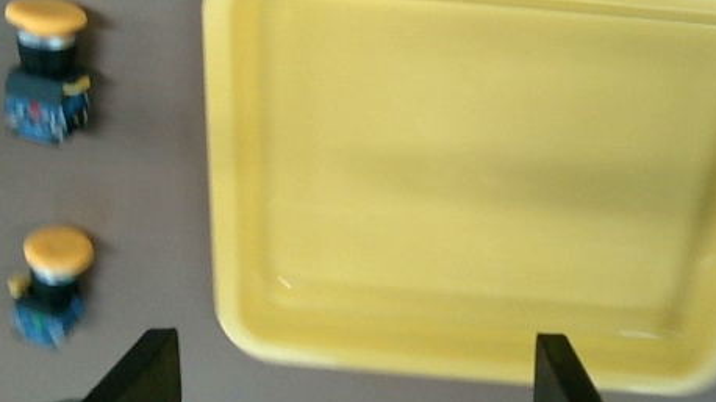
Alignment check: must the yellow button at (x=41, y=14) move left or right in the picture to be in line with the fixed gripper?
right
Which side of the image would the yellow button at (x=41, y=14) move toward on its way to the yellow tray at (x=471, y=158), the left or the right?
right
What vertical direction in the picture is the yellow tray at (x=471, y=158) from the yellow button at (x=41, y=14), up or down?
down
